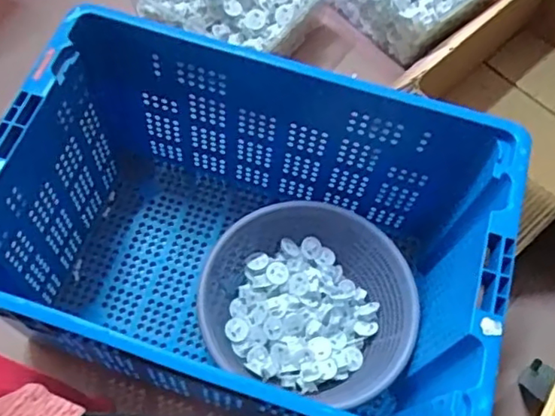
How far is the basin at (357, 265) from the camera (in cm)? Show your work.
Edge pixels: (196, 304), (421, 306)
Physical span ≈ 32.6 cm
Span in the image = sqrt((421 - 196)^2 + (306 - 304)^2) = 225 px
Focal length ≈ 590 px
Distance = focal length * physical span / span in the image = 590 * 32.6 / 225 = 85.5 cm
